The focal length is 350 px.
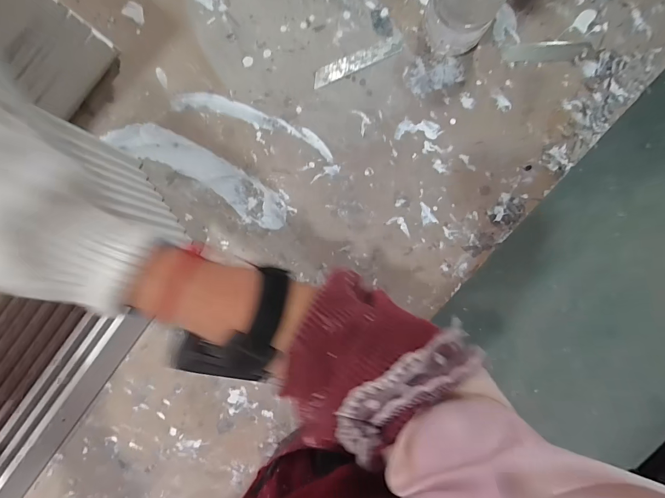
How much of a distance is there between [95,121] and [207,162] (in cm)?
12.2

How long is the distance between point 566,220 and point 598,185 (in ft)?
0.497

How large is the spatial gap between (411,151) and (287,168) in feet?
0.426

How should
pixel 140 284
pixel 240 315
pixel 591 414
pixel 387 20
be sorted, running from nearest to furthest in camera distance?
pixel 140 284 → pixel 240 315 → pixel 387 20 → pixel 591 414

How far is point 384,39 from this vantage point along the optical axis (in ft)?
1.176

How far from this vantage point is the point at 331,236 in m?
0.366

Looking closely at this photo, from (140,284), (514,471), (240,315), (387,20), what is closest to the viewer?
(514,471)

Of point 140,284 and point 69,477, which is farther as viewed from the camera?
point 69,477

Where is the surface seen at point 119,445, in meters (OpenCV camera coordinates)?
(-0.228, 0.211, 0.375)

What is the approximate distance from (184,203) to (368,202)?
192 millimetres

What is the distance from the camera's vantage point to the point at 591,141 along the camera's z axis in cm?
36.0

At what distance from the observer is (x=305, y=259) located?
14.41 inches

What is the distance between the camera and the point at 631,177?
1218 millimetres

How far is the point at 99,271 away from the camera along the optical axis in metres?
0.163

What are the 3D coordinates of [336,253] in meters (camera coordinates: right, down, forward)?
(0.004, 0.005, 0.366)

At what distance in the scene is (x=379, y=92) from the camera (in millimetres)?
361

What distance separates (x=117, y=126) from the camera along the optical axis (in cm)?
35.7

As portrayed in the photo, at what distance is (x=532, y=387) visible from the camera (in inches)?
52.11

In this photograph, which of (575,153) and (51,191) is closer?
(51,191)

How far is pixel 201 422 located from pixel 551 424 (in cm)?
138.6

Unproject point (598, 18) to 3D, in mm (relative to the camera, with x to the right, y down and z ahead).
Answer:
(275, -238, 361)

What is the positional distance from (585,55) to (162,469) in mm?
625

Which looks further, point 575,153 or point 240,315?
point 575,153
